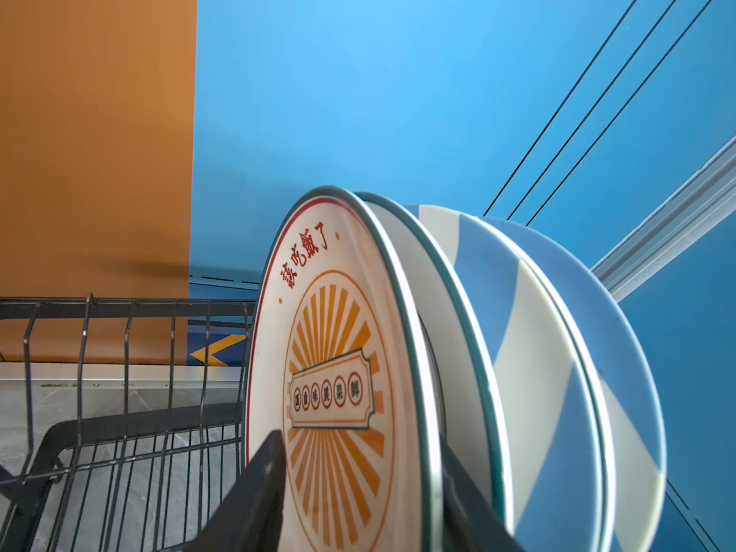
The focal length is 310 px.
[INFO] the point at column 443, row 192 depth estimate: 348 mm
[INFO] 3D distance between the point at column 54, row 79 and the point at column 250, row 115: 131 mm
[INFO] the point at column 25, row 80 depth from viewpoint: 200 mm
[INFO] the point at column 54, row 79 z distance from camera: 203 mm
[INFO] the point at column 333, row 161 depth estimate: 294 mm
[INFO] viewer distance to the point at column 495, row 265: 130 mm
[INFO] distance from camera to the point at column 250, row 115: 249 mm
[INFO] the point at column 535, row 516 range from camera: 108 mm
